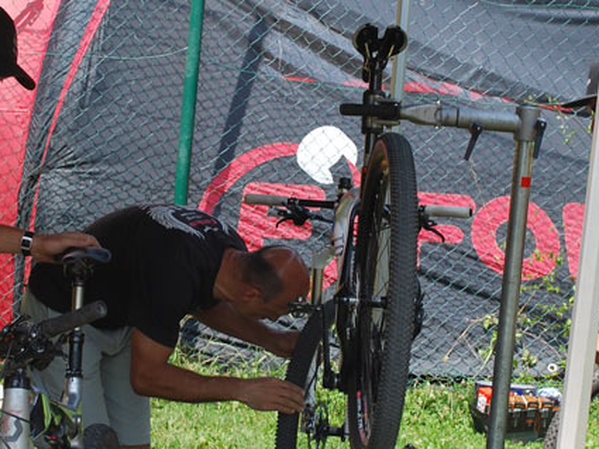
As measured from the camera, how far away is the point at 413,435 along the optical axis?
17.3 ft

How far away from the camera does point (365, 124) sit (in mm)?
3080

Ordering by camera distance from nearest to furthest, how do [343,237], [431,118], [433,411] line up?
[431,118] < [343,237] < [433,411]

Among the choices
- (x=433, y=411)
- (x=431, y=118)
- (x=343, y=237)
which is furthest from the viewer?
(x=433, y=411)

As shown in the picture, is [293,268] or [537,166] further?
[537,166]

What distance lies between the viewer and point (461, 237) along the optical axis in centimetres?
624

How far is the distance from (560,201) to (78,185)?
125 inches

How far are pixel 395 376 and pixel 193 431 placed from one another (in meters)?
2.97

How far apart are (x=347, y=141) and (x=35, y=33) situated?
6.90 ft

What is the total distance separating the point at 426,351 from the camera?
625 centimetres

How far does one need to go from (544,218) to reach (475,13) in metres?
1.45

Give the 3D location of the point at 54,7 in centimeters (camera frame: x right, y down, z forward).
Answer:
(-157, -139, 601)

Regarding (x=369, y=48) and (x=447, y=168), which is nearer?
(x=369, y=48)

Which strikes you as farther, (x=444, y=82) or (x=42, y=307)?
(x=444, y=82)

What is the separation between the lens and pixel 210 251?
122 inches

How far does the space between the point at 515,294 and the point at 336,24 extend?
402 cm

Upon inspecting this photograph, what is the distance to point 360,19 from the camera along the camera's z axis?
6.15 meters

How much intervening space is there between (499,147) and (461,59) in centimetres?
64

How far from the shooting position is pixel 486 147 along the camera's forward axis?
624 cm

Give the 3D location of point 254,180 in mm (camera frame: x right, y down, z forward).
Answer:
(-291, -282, 6058)

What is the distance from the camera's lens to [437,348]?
6257mm

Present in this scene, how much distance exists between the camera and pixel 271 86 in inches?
239

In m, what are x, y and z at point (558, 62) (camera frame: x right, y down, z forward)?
(1.76, -1.10, 6.33)
